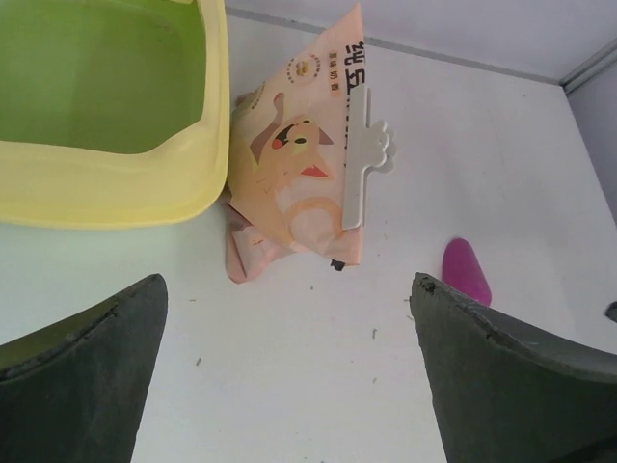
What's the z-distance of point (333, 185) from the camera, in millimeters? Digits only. 383
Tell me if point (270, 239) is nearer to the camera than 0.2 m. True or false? False
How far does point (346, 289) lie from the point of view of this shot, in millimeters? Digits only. 506
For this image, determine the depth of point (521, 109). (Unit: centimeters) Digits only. 77.6
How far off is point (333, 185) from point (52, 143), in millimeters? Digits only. 311
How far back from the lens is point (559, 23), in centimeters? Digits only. 73.2
